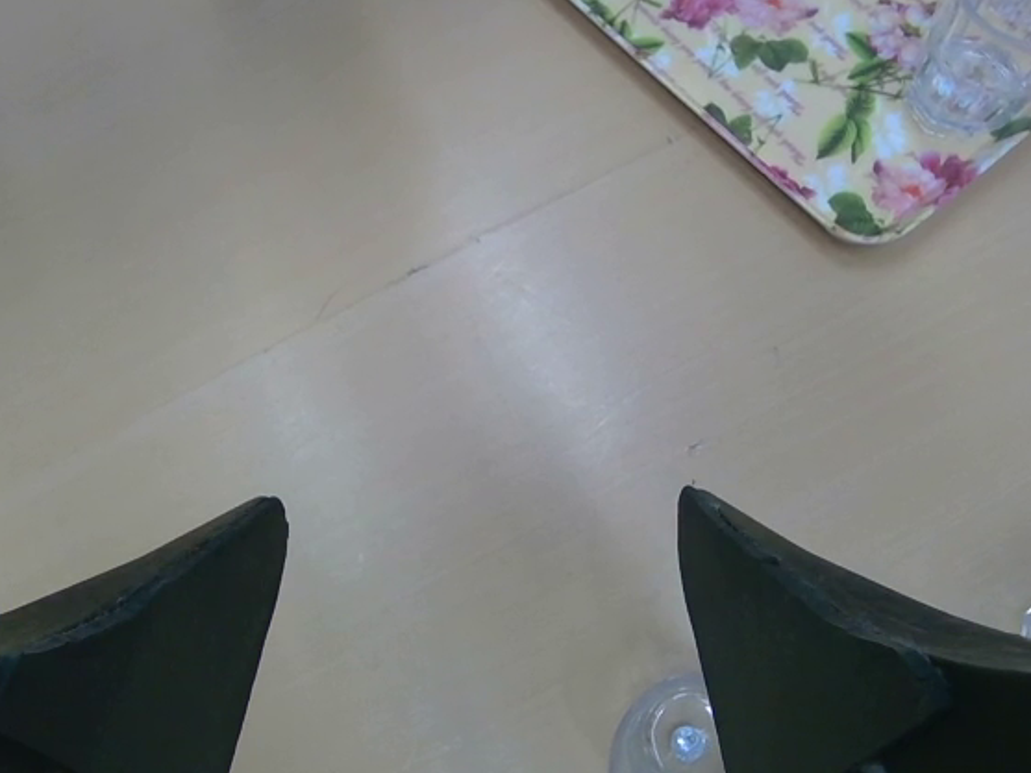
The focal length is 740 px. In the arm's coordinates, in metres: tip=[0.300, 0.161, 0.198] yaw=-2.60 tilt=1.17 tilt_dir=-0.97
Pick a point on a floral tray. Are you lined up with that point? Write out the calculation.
Floral tray: at (791, 58)
Going straight down, the gripper lands at: (546, 577)
Error right in the image ~ 0.126 m
Error up in the image ~ 0.242 m
Image right, in the arm's axes = (cos(yaw), sin(yaw)) = (cos(-2.60), sin(-2.60)) = (-0.857, -0.516)
Image up, in the arm's axes = (-sin(yaw), cos(yaw)) = (0.516, -0.857)
Move = error right * image right + error up * image up = 0.126 * (-0.857, -0.516) + 0.242 * (0.516, -0.857) = (0.017, -0.272) m
Target = tip + move = (0.300, 0.161) + (0.017, -0.272) = (0.317, -0.111) m
Length of the move = sqrt(0.017**2 + (-0.272)**2) = 0.273 m
Lined up (within 0.02 m)? 0.273 >= 0.02, so no
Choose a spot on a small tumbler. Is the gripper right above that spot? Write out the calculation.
Small tumbler: at (1013, 26)
Going straight down, the gripper lands at: (546, 577)
Error right in the image ~ 0.220 m
Error up in the image ~ 0.238 m
Image right, in the arm's axes = (cos(yaw), sin(yaw)) = (cos(-2.60), sin(-2.60)) = (-0.857, -0.516)
Image up, in the arm's axes = (-sin(yaw), cos(yaw)) = (0.516, -0.857)
Move = error right * image right + error up * image up = 0.220 * (-0.857, -0.516) + 0.238 * (0.516, -0.857) = (-0.066, -0.317) m
Target = tip + move = (0.300, 0.161) + (-0.066, -0.317) = (0.234, -0.156) m
Length of the move = sqrt((-0.066)**2 + (-0.317)**2) = 0.324 m
Lined up (within 0.02 m)? 0.324 >= 0.02, so no
